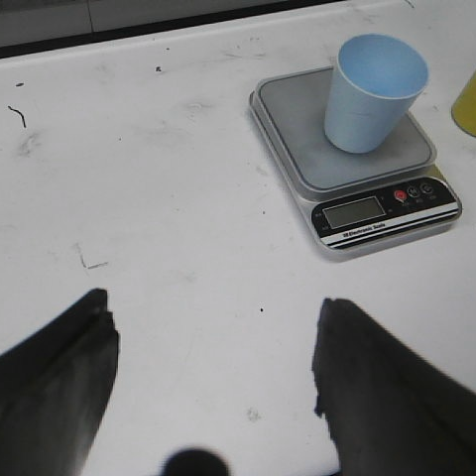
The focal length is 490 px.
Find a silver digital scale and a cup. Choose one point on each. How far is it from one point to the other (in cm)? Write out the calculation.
Silver digital scale: at (386, 197), depth ~ 44.7 cm
Cup: at (379, 73), depth ~ 43.5 cm
Gap across the image ~ 11.0 cm
Depth gap = 44.7 - 43.5 = 1.2 cm
Total distance = sqrt(gap across the image**2 + depth gap**2) = sqrt(11.0**2 + 1.2**2) = 11.1 cm
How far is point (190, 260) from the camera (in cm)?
42.1
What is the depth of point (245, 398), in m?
0.363
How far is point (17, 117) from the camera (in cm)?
49.2
